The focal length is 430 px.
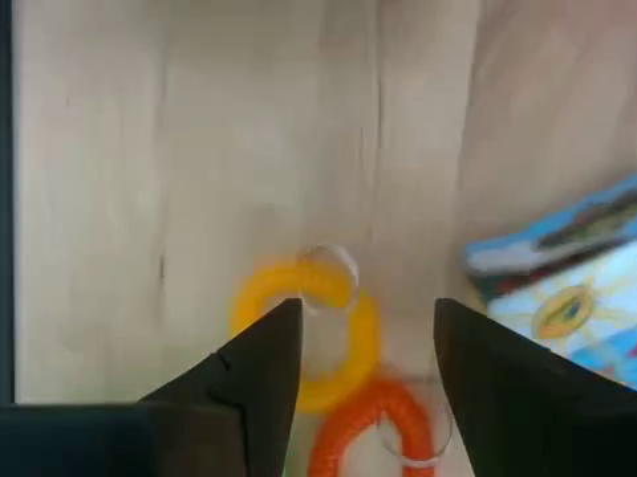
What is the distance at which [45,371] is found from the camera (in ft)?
0.538

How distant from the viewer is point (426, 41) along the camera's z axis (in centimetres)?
12.8

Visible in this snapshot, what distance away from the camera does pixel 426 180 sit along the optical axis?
13.4cm

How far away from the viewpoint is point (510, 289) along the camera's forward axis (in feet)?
0.359

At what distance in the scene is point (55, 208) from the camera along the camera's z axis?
15.4 centimetres

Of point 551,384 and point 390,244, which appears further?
point 390,244

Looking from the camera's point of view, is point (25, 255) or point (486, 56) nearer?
point (486, 56)

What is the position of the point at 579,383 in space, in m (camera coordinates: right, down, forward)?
(0.040, 0.022, 0.063)

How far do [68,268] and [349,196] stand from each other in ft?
0.340

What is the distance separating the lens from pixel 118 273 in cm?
15.4

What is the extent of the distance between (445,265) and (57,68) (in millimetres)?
144

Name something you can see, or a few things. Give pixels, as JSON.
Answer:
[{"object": "yellow ring", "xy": [309, 329]}, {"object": "orange ring", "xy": [365, 423]}]

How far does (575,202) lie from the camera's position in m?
0.127

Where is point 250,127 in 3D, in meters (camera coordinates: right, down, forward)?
(-0.022, -0.036, 0.140)

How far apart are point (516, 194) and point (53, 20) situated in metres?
0.160

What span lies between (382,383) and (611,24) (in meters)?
0.127

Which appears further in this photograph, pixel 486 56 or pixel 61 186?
pixel 61 186

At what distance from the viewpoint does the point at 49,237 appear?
0.156 m
